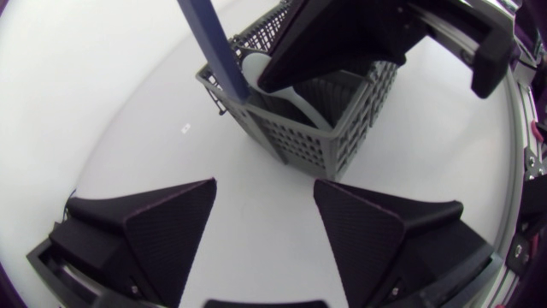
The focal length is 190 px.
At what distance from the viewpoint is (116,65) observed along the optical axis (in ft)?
1.450

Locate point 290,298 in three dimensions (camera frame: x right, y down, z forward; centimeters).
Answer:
(2.5, 16.4, 15.0)

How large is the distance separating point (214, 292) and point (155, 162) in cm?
24.5

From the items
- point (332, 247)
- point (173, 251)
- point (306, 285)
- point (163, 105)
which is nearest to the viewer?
point (173, 251)

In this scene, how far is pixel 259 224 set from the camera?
7.99 inches

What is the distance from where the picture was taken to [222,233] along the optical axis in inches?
8.30

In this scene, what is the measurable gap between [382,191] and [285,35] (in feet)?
0.579

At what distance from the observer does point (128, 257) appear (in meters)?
0.036

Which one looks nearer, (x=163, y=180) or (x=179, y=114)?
(x=163, y=180)

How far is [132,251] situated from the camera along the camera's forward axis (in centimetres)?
3.9

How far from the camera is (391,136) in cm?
19.7

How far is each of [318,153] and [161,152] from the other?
293 mm

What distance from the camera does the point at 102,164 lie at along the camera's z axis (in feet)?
1.327

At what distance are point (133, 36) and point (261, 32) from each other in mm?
518

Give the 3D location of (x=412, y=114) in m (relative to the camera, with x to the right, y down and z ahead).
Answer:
(0.190, -0.033, 0.197)

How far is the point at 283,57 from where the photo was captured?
0.316ft

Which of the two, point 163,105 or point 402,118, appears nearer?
point 402,118

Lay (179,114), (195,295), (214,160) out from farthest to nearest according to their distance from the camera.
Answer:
(179,114) → (214,160) → (195,295)

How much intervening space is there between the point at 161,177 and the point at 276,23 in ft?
0.963

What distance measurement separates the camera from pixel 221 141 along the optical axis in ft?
0.921

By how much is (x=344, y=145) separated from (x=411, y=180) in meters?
0.113

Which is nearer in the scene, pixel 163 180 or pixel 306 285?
pixel 306 285

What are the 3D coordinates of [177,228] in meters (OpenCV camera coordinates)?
(-0.035, 0.035, 0.065)
